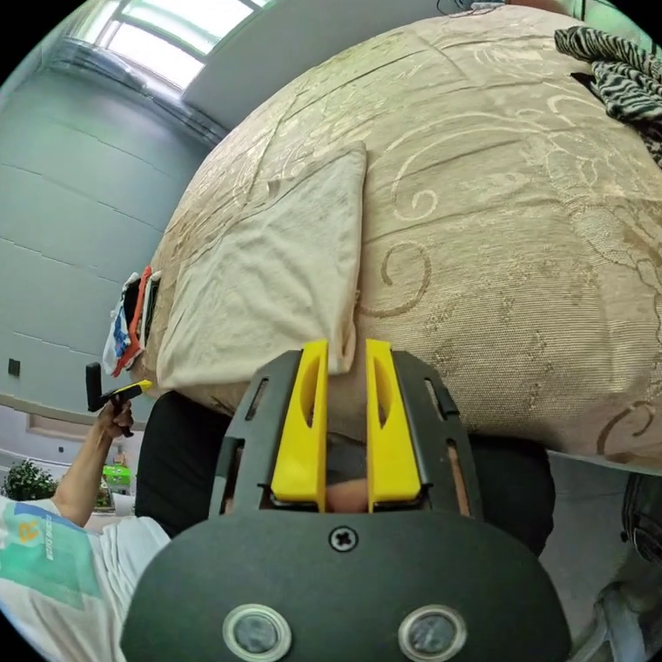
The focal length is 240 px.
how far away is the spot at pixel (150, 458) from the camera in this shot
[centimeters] 46.1 cm
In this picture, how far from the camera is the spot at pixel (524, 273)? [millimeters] 168 mm
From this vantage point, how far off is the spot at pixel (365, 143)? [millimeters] 384 mm
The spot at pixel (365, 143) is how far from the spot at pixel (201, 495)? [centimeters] 80.4 cm
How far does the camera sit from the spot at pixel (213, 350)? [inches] 17.3 in
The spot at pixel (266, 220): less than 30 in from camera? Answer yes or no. yes
